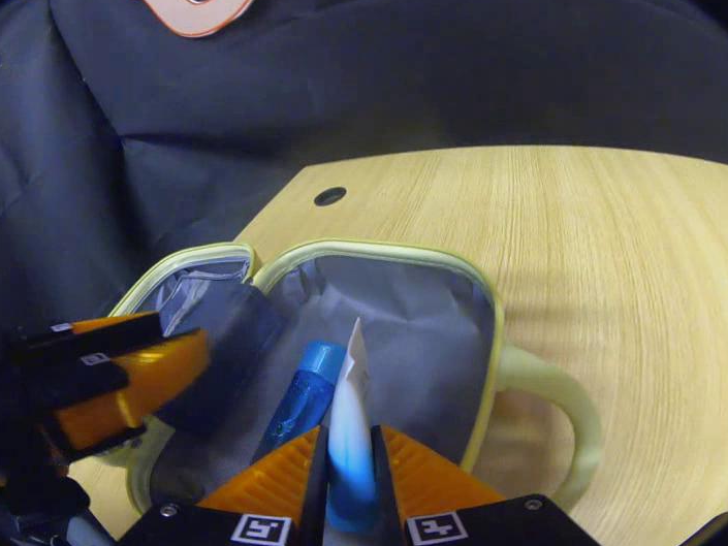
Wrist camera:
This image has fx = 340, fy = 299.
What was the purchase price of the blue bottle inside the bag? The photo cannot show its price.
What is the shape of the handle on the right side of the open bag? The handle is curved, forming a rounded loop.
Depth check: which is nearer the camera, the surface at (394, 225) or the case at pixel (481, 282)? the case at pixel (481, 282)
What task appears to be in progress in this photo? Grippers appear to be packing items into, or removing them from, an open bag.
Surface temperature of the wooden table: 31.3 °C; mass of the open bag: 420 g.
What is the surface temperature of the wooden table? 31.3 °C
